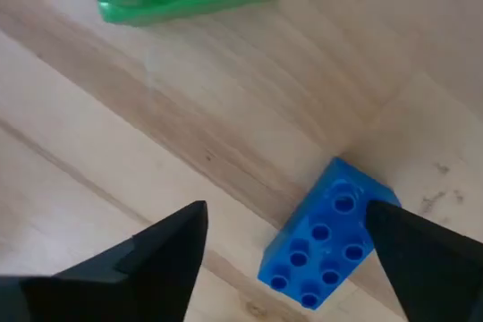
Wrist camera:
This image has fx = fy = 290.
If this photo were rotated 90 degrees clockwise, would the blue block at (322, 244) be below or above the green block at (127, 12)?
Below.

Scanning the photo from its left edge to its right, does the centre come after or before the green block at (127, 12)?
After.

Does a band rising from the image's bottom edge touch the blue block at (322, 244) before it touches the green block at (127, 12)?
Yes.

